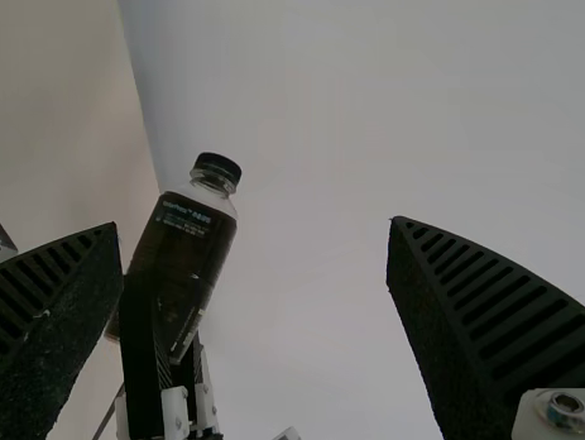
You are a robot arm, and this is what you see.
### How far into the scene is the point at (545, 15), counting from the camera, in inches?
14.8 in or so.

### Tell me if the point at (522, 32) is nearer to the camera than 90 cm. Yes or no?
Yes

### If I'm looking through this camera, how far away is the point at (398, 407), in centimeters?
I'd estimate 86.5 cm.

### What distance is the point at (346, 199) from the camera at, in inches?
It's about 22.9 in away.

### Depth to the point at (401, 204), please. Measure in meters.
About 0.561 m.

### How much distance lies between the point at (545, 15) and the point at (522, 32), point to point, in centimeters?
Around 1.9 cm.

